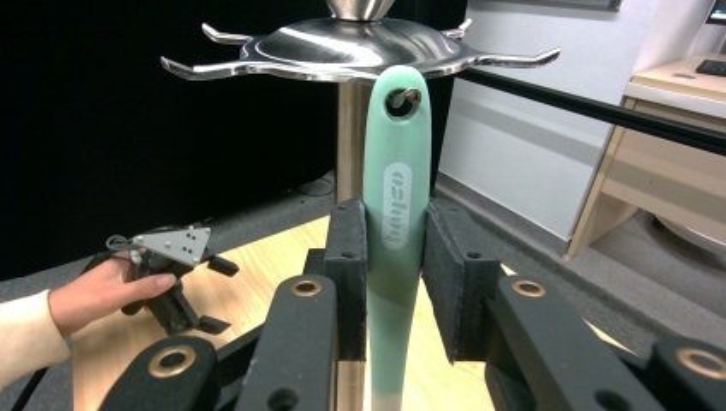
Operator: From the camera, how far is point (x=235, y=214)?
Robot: About 66.4 inches.
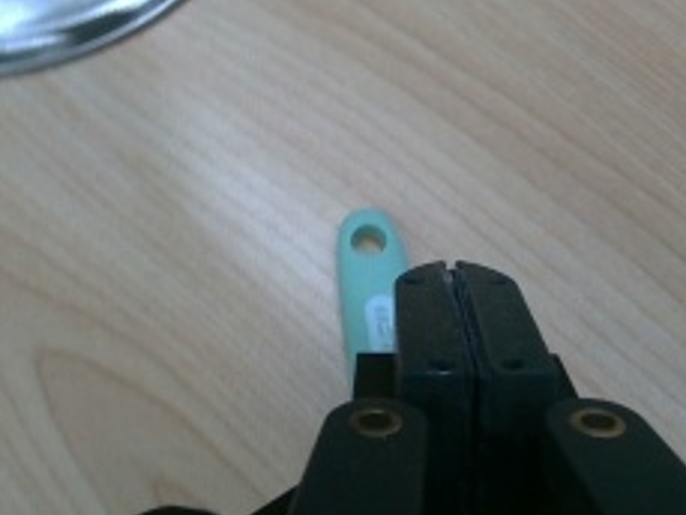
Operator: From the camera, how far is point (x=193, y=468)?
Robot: About 5.3 inches.
